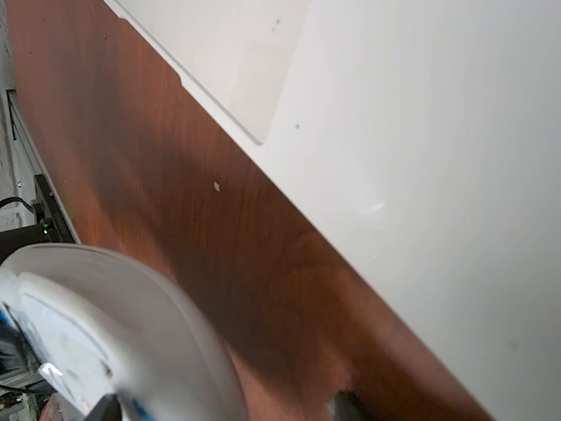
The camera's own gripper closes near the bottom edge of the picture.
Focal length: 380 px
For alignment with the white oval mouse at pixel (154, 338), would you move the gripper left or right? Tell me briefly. left
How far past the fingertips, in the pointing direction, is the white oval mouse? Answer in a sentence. I'd say 0.3 inches.
